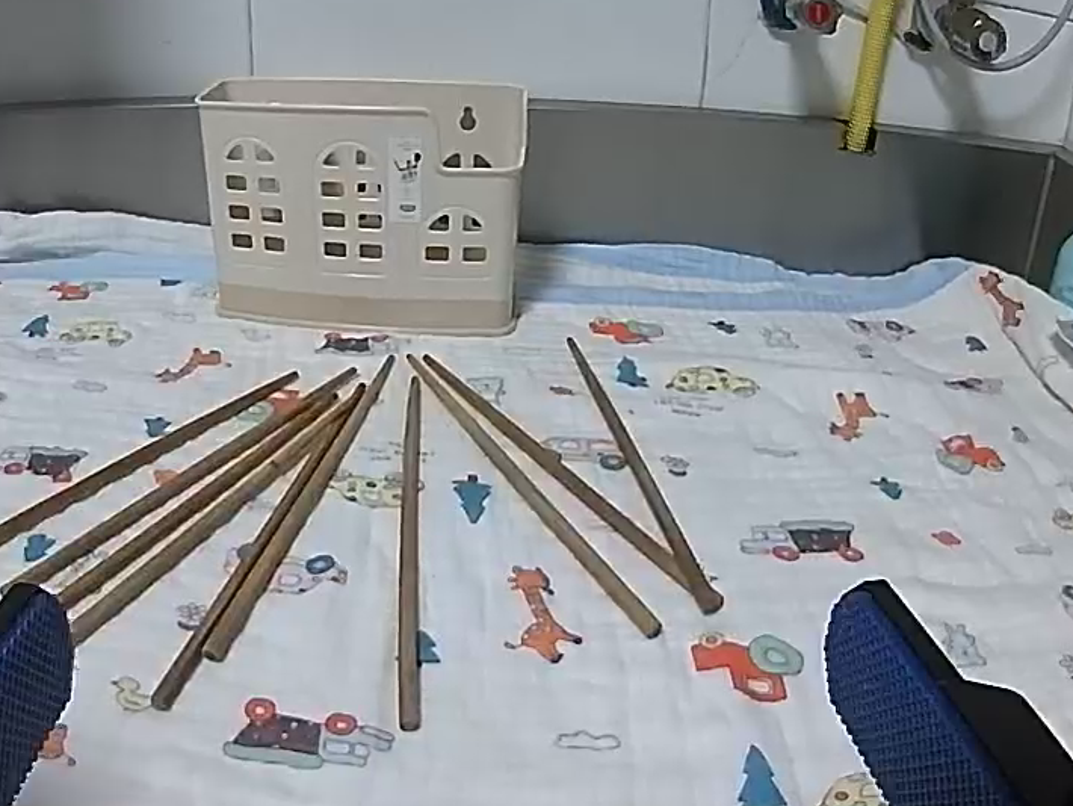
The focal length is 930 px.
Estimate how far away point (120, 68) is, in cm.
66.4
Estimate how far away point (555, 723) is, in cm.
31.3
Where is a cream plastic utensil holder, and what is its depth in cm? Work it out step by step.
Pixel: (363, 206)
Endpoints: (211, 198), (518, 211)
Apparent size = sqrt((518 - 211)^2 + (211 - 198)^2) = 307 px
Real size ≈ 18.8 cm
Depth = focal length * real size / apparent size = 930 * 18.8 / 307 = 57.0 cm
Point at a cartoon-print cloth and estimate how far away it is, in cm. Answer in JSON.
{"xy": [597, 793], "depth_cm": 28.4}
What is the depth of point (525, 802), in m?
0.281
